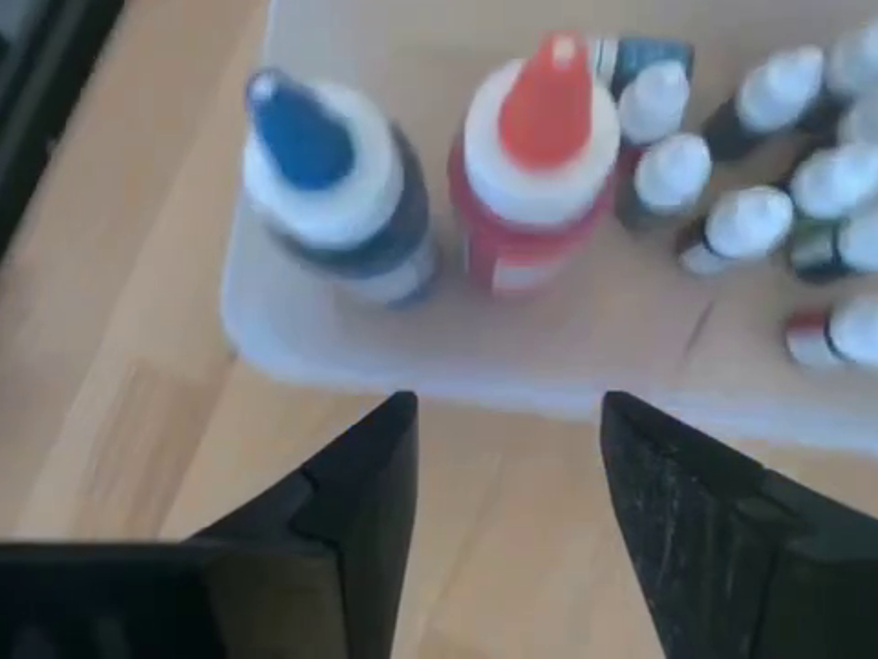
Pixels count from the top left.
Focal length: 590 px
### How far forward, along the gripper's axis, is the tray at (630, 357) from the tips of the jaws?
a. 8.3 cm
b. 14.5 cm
a

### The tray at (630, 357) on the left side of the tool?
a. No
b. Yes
a

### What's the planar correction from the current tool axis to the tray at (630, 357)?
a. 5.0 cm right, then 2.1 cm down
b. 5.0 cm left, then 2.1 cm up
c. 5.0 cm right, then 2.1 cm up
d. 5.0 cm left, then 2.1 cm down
a

